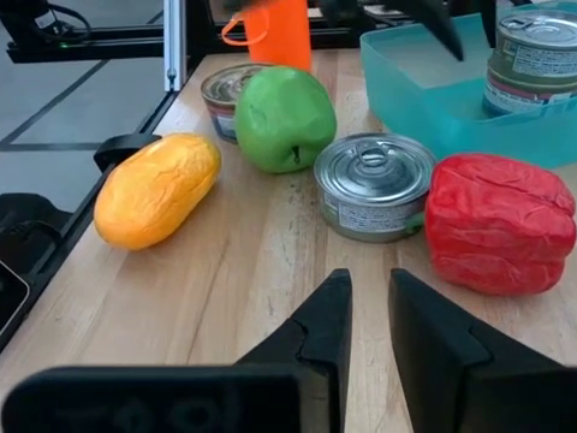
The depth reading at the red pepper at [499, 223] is 7.4 inches.
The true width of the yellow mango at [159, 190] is 2.2 inches.
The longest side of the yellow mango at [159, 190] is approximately 3.9 inches.
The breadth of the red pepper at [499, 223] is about 2.8 inches.
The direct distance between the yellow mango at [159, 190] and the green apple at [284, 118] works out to 3.8 inches.
